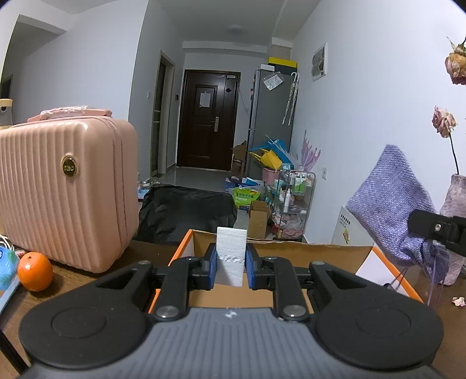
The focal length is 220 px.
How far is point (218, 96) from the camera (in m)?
4.161
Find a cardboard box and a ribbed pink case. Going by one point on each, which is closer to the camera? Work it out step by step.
Cardboard box: at (259, 211), depth ≈ 195.0 cm
Ribbed pink case: at (81, 220), depth ≈ 23.7 cm
Compare the depths: 23.7 < 195.0
Closer: ribbed pink case
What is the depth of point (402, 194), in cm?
14.0
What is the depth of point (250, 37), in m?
3.202
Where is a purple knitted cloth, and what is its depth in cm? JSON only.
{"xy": [382, 204], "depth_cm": 15.8}
